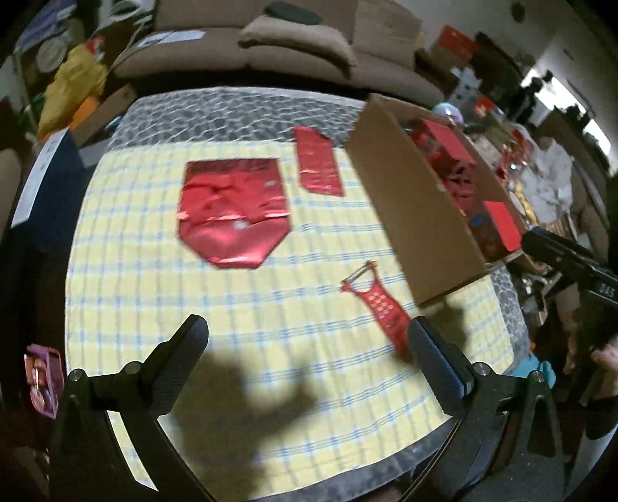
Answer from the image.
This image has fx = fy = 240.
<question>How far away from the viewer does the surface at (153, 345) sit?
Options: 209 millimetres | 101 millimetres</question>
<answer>209 millimetres</answer>
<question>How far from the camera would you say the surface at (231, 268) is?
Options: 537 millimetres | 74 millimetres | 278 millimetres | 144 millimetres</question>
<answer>278 millimetres</answer>
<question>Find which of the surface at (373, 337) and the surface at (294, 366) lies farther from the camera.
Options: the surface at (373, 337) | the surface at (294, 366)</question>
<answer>the surface at (373, 337)</answer>
